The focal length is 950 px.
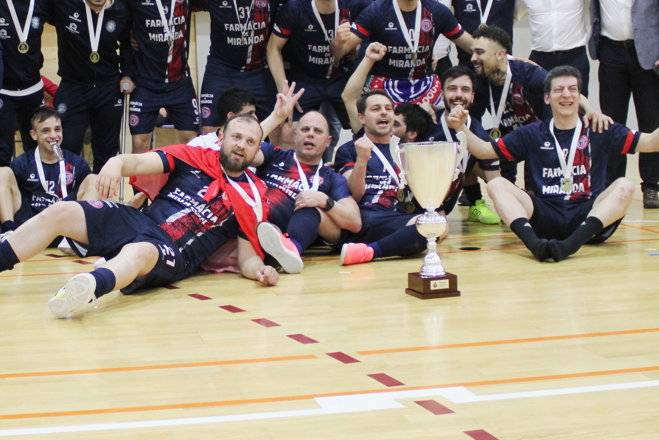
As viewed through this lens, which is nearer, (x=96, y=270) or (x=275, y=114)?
(x=96, y=270)

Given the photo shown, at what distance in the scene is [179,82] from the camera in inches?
260

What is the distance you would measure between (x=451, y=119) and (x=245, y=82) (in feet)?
5.59

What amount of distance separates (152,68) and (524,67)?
2.58 m

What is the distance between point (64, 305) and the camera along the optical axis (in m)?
4.14

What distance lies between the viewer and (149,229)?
4.76m

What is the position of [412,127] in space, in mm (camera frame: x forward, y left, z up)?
(6132, -516, 592)

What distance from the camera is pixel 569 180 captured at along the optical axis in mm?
5880

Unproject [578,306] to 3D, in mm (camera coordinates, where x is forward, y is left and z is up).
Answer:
(4483, -1093, -375)

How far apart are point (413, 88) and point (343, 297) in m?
2.40

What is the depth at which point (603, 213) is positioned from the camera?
18.9 ft

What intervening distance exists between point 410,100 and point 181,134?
1.85m

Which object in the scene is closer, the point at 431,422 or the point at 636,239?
the point at 431,422

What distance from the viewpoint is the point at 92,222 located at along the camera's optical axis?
15.2 feet

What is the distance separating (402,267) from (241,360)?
6.93 ft

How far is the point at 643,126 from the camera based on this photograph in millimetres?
7435

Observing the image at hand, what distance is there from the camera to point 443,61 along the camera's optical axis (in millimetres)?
7245

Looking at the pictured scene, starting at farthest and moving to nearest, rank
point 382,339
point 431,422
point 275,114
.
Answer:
point 275,114, point 382,339, point 431,422

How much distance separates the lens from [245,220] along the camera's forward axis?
200 inches

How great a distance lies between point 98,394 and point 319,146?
2881mm

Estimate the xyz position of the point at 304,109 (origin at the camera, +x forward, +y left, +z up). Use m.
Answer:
(6.61, 0.18, 0.77)

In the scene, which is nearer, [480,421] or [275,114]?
[480,421]

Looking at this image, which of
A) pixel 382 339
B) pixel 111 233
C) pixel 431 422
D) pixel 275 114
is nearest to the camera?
pixel 431 422
